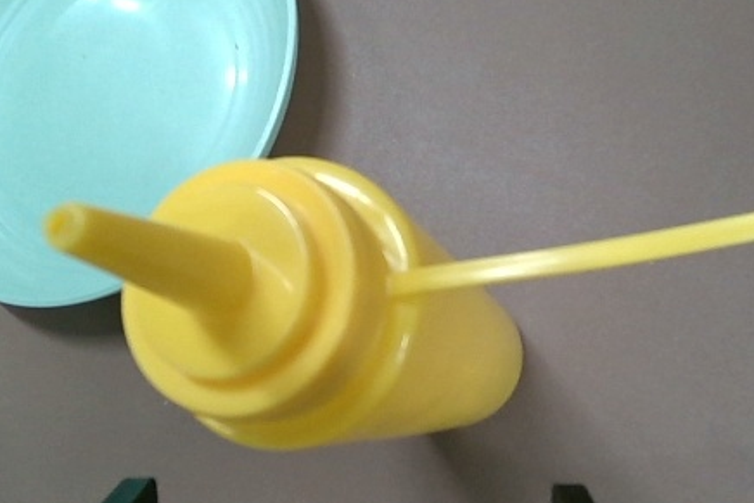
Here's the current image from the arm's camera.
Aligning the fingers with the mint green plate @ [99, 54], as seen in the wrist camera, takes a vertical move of 134 millimetres up.
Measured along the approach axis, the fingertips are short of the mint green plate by 155 millimetres.
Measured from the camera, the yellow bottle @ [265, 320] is 88 millimetres away.
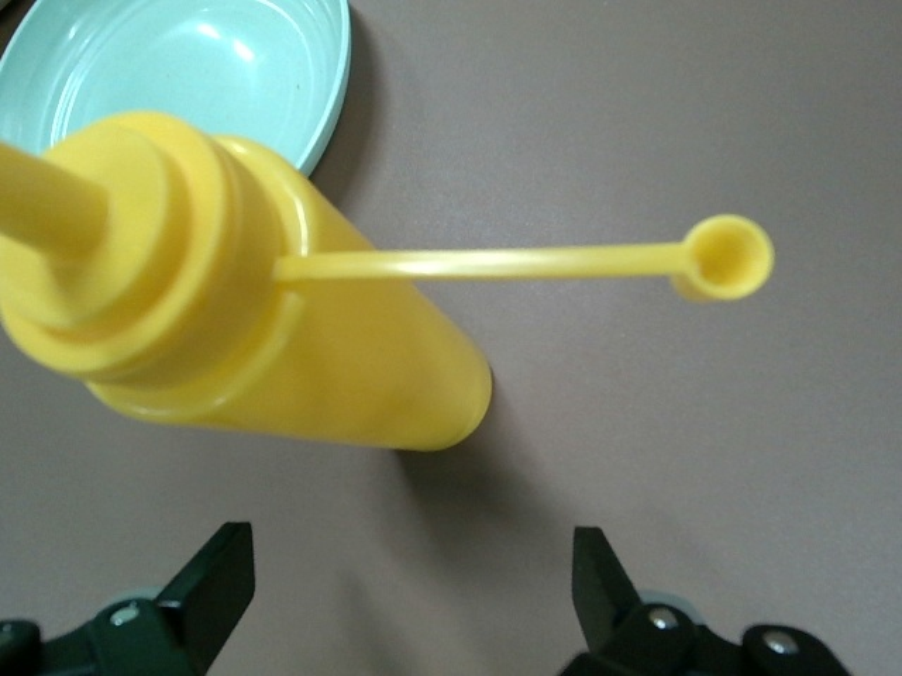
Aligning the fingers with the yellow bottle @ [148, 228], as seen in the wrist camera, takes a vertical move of 84 millimetres up.
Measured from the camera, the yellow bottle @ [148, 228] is 66 millimetres away.
